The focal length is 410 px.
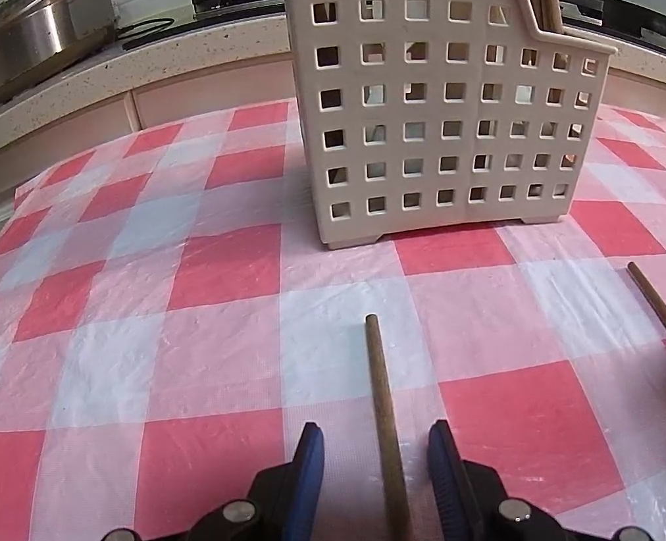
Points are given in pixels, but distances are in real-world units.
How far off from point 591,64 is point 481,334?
139mm

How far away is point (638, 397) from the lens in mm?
121

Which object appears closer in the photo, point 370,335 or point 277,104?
point 370,335

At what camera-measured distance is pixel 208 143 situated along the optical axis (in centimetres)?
34.2

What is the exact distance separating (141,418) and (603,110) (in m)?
0.543

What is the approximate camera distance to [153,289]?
0.197 m

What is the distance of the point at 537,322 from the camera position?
156 mm

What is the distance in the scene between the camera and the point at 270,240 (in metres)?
0.215

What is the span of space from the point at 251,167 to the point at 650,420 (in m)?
0.284

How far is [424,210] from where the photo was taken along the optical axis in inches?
7.59

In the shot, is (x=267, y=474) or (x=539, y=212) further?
(x=539, y=212)

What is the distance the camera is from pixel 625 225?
20.8 centimetres

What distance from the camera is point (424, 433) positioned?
0.125 metres

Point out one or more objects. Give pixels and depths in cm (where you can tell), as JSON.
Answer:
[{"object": "rice cooker", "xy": [42, 28]}, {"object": "white perforated utensil basket", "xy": [430, 100], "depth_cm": 15.6}]

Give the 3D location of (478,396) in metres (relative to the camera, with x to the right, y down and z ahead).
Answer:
(0.052, 0.044, 0.133)

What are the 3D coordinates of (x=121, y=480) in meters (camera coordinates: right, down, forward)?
(-0.080, 0.072, 0.120)

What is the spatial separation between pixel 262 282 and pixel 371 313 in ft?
0.181

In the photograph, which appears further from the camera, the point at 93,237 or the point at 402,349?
the point at 93,237
